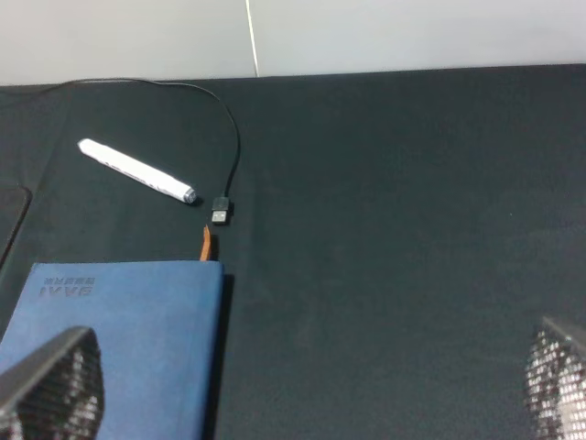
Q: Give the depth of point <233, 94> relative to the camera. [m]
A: 0.641
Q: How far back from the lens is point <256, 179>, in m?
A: 0.543
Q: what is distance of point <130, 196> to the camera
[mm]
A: 539
